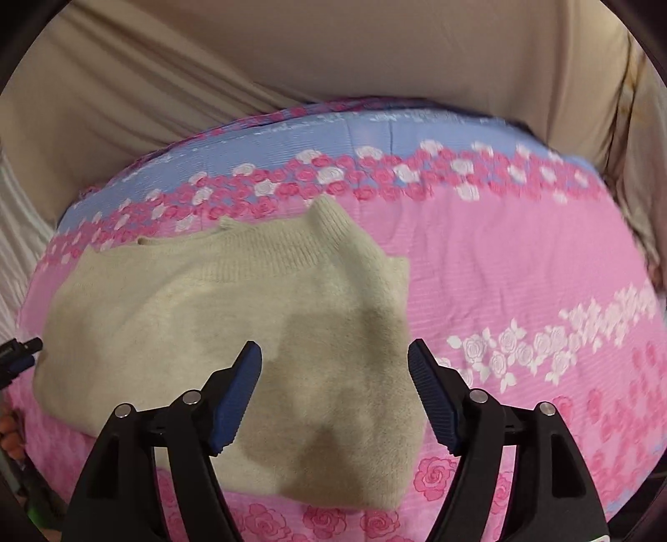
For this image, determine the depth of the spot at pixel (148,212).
34.4 cm
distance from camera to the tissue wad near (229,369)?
no tissue wad in this image
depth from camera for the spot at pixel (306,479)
12.1 cm
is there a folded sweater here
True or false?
true
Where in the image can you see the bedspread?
(521,271)
